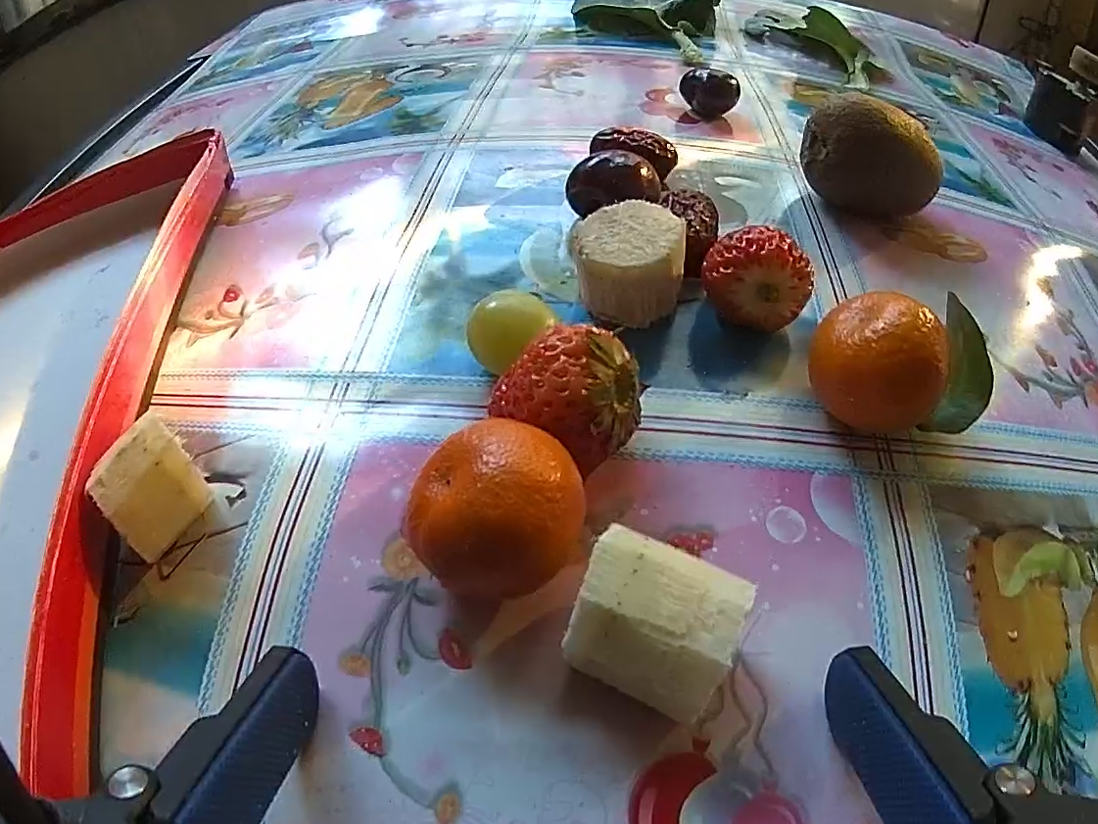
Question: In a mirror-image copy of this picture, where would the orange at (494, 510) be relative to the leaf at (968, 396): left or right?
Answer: right

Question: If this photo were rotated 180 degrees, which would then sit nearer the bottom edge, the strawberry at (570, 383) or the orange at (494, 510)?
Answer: the strawberry

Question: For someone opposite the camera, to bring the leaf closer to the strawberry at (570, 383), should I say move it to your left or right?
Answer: right

